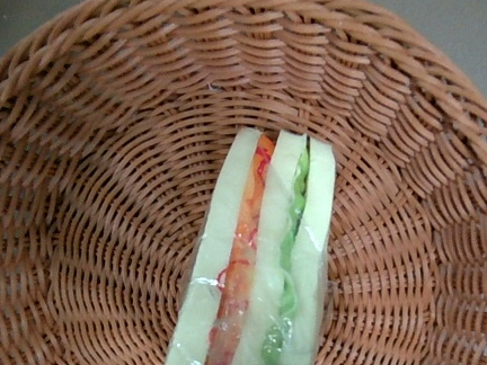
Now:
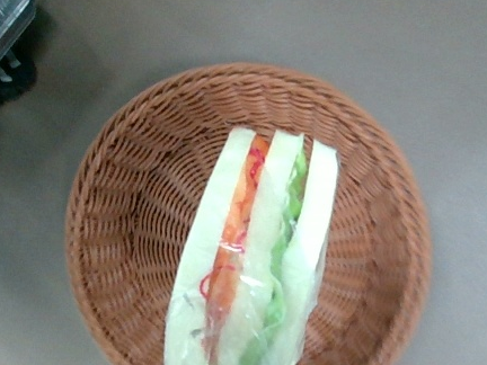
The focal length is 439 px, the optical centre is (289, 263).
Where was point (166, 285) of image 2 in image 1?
[101, 342]
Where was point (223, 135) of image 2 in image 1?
[206, 108]
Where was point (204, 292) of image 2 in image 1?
moved
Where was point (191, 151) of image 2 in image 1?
[150, 131]
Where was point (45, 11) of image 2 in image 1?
out of view
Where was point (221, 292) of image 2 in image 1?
moved
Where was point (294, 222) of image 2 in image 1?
moved
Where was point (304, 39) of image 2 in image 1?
out of view
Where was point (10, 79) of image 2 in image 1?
out of view
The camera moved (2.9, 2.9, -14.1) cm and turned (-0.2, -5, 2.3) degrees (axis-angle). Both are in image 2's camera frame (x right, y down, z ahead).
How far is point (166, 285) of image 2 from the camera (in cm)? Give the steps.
Same point in image 1: (101, 342)
Lens distortion: small
Without the rotation = (101, 342) rotated by (0.2, 5, -2.3) degrees = (148, 344)
Shift in y = 344 - 285 = 59 px
Pixels from centre = 344 - 263 = 81 px
Depth = (focal length * move down - pixels from centre * move ahead) / shift = (439 * 2.9 - 81 * (-14.1)) / 59 = (1273.1 - (-1142.1)) / 59 = 2415.2 / 59 = 40.9 cm
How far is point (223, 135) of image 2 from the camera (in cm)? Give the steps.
Same point in image 1: (206, 108)
Lens distortion: small
Without the rotation = (206, 108) rotated by (0.2, 5, -2.3) degrees = (239, 111)
Shift in y = 111 - 135 = -24 px
Pixels from centre = 111 - 263 = -152 px
Depth = (focal length * move down - pixels from centre * move ahead) / shift = (439 * 2.9 - (-152) * (-14.1)) / (-24) = (1273.1 - 2143.2) / (-24) = -870.1 / (-24) = 36.3 cm
